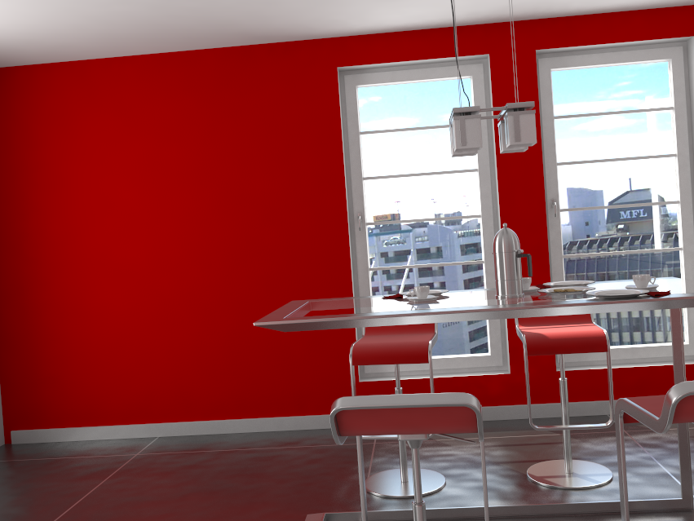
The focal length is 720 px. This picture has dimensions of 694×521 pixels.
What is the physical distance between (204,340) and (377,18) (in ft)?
7.86

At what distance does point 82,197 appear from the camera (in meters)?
4.98

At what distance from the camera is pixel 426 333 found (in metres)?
3.77

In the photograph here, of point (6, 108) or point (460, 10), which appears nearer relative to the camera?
point (460, 10)

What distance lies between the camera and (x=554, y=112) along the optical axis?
4784 millimetres

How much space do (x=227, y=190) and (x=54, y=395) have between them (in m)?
1.87

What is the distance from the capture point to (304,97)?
15.8 feet

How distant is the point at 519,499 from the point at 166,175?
306 cm

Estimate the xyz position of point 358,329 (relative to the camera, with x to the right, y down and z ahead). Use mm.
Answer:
(79, 475, 4969)

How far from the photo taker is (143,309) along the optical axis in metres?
4.97

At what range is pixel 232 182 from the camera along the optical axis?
4876mm

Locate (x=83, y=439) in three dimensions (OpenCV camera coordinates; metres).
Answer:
(-1.81, 1.23, 5.03)

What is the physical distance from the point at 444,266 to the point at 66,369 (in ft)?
8.83

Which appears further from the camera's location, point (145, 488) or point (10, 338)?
point (10, 338)

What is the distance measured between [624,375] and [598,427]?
140cm

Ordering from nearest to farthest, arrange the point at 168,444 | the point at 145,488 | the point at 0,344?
the point at 145,488
the point at 168,444
the point at 0,344

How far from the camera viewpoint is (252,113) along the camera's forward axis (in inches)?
191

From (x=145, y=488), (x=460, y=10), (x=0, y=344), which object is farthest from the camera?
(x=0, y=344)

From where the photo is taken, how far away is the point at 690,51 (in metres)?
4.64

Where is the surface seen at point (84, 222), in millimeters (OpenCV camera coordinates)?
(-1798, -258, 4984)

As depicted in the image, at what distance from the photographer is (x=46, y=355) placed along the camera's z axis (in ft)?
16.6

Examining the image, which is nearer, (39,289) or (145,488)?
(145,488)

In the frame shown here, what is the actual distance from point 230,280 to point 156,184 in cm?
82
